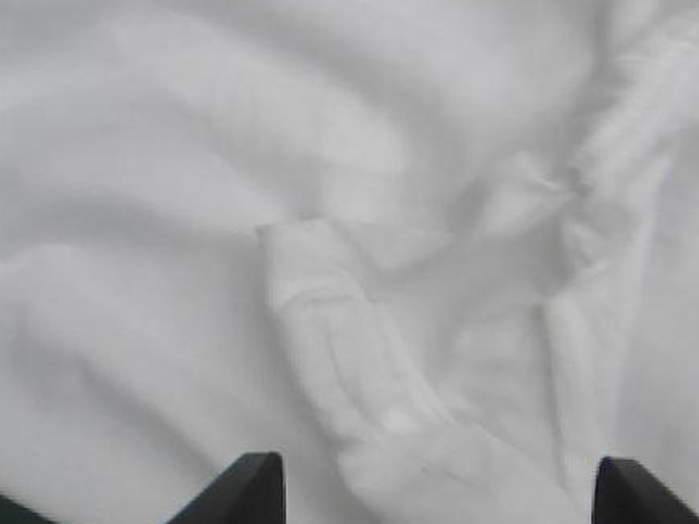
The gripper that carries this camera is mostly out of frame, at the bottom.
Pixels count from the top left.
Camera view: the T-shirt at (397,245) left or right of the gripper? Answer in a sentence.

Horizontally, the T-shirt at (397,245) is offset from the gripper to the left.

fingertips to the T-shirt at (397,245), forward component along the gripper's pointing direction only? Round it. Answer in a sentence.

Along where the gripper points, the separation between its tips and the T-shirt at (397,245) is 14 centimeters.

